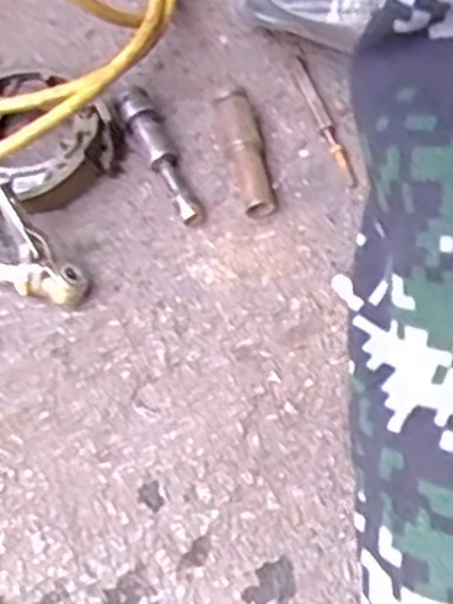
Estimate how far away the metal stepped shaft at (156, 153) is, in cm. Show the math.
Edges: (124, 89), (202, 219)
Actual size ≈ 8.7 cm
Size in the image = √((202 - 124)² + (219 - 89)²) = 152 px
Focal length ≈ 840 px
Distance = focal length × actual size / size in the image = 840 × 8.7 / 152 = 48.1 cm
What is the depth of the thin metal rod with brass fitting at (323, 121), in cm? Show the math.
Edges: (292, 56), (354, 186)
Actual size ≈ 8.6 cm
Size in the image = √((354 - 292)² + (186 - 56)²) = 144 px
Distance = focal length × actual size / size in the image = 840 × 8.6 / 144 = 50.2 cm
